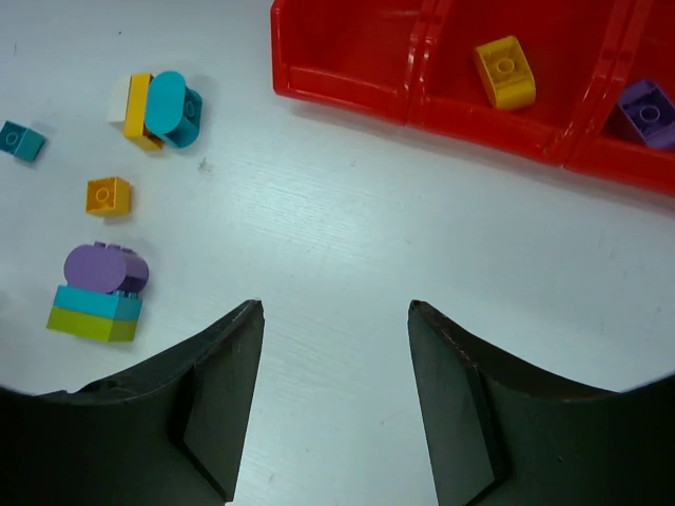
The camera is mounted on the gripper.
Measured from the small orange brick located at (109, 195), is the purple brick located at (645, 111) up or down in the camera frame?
Up.

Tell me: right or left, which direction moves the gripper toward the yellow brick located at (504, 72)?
Right.

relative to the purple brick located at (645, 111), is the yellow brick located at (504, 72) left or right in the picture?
Left.

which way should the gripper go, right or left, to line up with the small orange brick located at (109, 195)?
Left.

